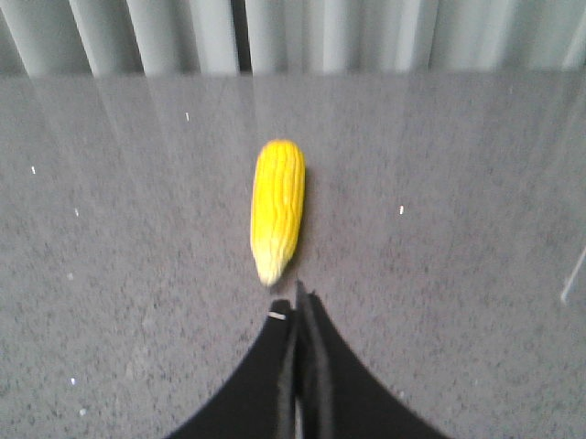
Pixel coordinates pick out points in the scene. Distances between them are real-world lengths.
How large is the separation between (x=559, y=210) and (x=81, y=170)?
51.6 centimetres

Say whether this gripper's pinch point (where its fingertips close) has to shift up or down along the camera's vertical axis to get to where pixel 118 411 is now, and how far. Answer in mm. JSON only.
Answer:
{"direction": "down", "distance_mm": 107}

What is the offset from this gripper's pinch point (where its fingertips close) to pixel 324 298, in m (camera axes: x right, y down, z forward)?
(0.026, 0.043, 0.262)

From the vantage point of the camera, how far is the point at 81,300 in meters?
0.38

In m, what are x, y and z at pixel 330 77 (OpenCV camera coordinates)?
(0.061, -0.202, 0.694)

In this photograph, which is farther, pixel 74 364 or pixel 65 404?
pixel 74 364

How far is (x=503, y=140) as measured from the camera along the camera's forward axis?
54.7 cm

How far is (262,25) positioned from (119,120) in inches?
9.89

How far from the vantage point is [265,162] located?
455 millimetres

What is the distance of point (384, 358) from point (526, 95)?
1.552 ft

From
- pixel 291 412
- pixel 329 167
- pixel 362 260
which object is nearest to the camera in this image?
pixel 291 412

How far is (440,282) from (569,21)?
1.645 feet

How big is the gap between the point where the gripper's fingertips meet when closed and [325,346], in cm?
3.0

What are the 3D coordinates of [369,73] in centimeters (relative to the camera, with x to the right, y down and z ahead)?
(12.3, -21.0, 70.1)

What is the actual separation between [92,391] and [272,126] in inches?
14.72

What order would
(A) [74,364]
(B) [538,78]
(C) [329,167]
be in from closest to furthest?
(A) [74,364] < (C) [329,167] < (B) [538,78]

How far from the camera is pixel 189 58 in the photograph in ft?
2.41

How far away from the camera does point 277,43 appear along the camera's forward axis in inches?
27.48

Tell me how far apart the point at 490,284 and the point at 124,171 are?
1.315 feet

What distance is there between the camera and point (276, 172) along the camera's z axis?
43.8 centimetres

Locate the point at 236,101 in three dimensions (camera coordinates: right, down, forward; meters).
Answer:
(-0.076, -0.153, 0.643)

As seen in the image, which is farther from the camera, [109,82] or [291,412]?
[109,82]

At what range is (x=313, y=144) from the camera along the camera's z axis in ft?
1.81

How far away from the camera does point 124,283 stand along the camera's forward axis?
1.304ft

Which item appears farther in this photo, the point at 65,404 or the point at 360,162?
the point at 360,162

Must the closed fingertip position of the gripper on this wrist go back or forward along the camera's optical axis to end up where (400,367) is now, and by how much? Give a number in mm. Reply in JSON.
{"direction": "forward", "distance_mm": 214}

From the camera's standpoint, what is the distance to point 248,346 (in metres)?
0.35
